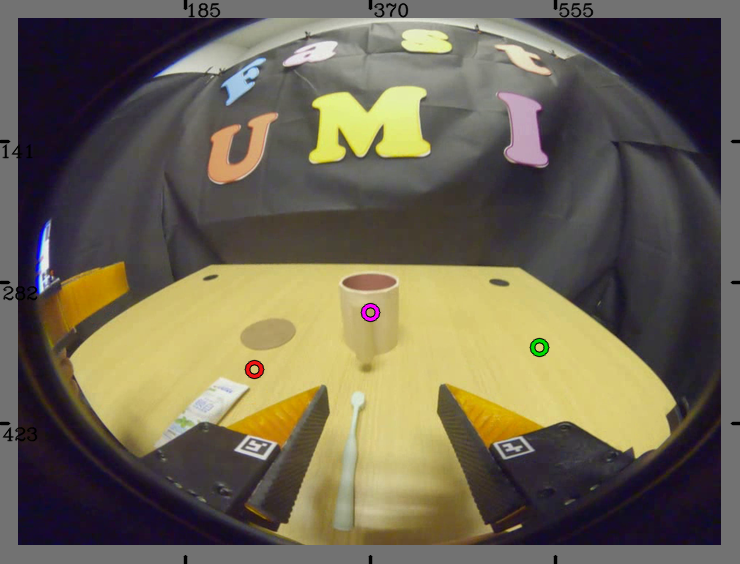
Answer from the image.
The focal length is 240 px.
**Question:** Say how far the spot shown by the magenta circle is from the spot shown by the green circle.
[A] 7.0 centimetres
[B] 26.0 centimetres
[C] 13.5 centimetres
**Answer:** B

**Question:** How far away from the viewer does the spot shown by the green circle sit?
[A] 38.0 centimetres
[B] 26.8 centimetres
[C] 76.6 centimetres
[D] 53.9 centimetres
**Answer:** B

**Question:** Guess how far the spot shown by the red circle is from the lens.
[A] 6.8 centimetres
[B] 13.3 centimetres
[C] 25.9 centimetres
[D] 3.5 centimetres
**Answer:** C

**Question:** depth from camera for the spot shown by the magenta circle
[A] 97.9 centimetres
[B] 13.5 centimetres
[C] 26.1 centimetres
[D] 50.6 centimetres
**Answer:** C

